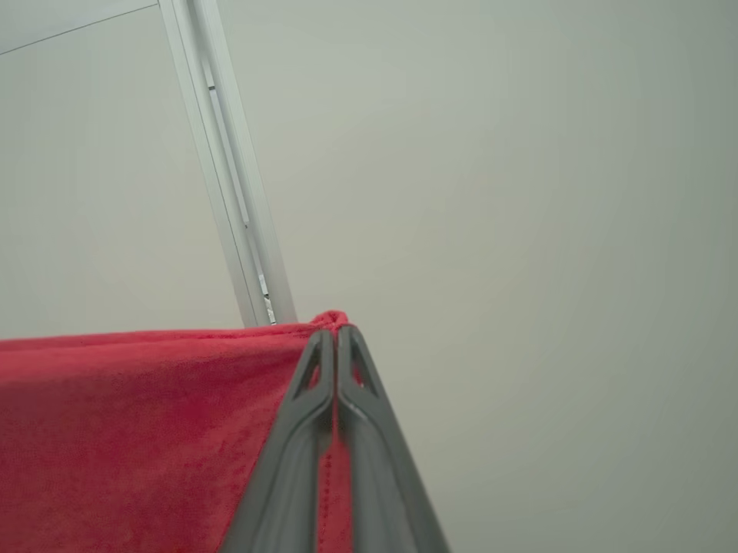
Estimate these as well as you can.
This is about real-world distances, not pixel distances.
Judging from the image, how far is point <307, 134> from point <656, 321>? The estimated distance from point <656, 321> to point <307, 134> is 20.3 inches.
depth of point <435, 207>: Point <435, 207> is at a depth of 19.6 inches.
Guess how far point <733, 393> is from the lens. Relative to the camera, point <733, 393> sits at a depth of 21.3 inches.
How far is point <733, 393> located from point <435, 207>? A straight line from point <733, 393> to point <435, 207> would be 18.9 inches long.
